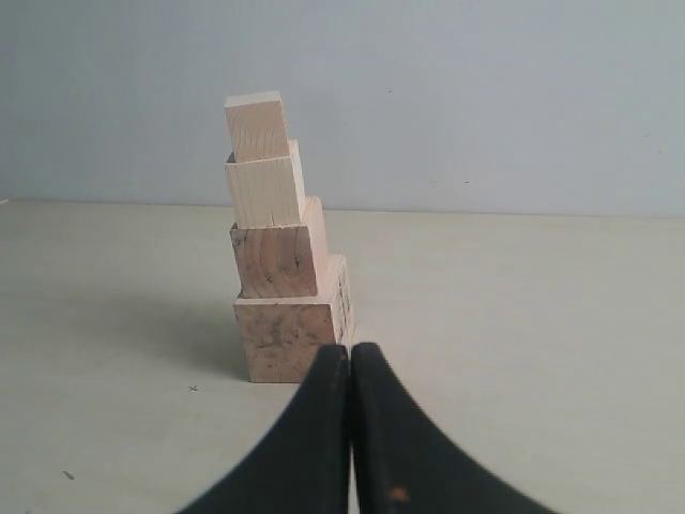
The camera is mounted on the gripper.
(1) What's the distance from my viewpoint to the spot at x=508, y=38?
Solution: ~23.2 inches.
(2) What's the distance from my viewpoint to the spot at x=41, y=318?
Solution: ~22.7 inches.
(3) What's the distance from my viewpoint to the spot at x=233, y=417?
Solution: ~16.2 inches.
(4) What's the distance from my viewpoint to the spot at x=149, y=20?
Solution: ~28.4 inches.
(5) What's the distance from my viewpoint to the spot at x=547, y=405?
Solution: ~15.2 inches.
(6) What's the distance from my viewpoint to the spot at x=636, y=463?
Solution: ~13.3 inches.
